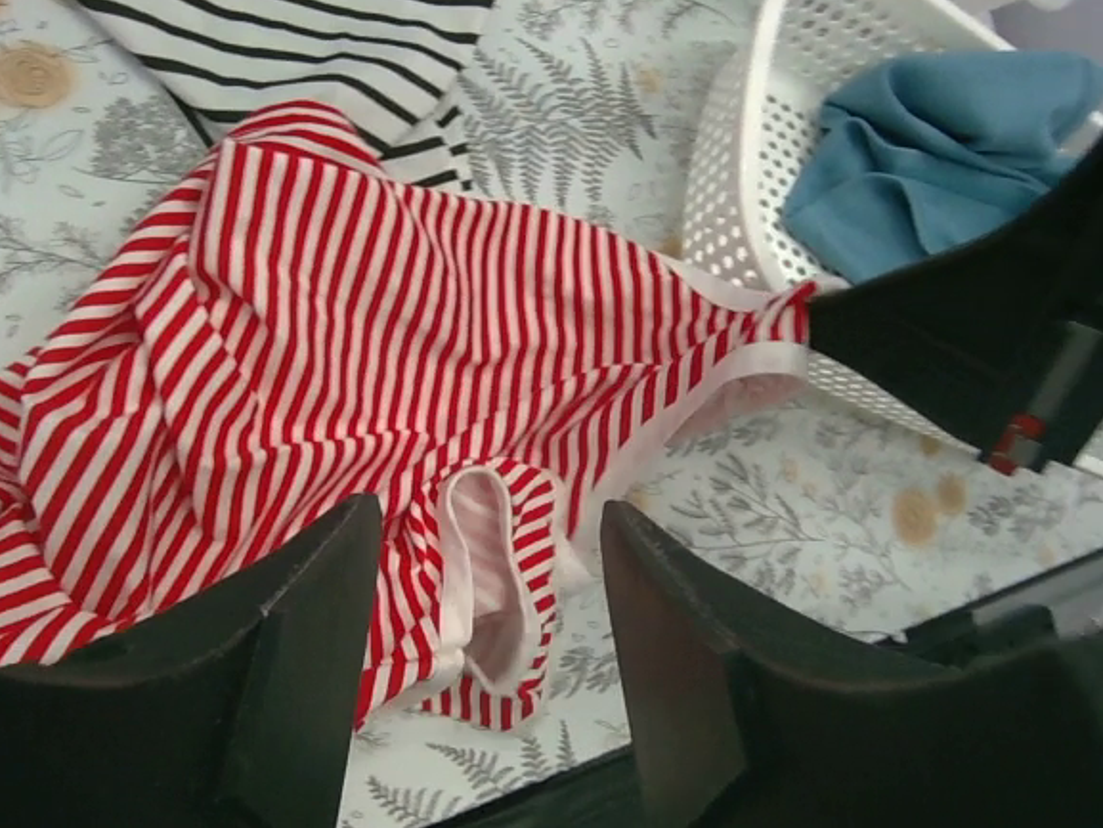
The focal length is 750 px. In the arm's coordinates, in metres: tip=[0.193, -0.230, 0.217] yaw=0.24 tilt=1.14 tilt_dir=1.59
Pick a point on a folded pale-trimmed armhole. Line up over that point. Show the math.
Folded pale-trimmed armhole: at (492, 601)
Where the gripper would land: (293, 551)
Error right in the image ≈ 0.071 m
Error up in the image ≈ -0.020 m
Image right, in the arm's axes = (cos(yaw), sin(yaw)) = (cos(0.24), sin(0.24)) = (0.971, 0.238)
Image up, in the arm's axes = (-sin(yaw), cos(yaw)) = (-0.238, 0.971)
Move = error right × image right + error up × image up = 0.071 × (0.971, 0.238) + (-0.020) × (-0.238, 0.971) = (0.074, -0.003) m
New position = tip + move = (0.193, -0.230) + (0.074, -0.003) = (0.267, -0.233) m
Length of the move = √(0.074² + (-0.003)²) = 0.074 m
Already lined up (within 0.02 m)? 0.074 ≥ 0.02, so no
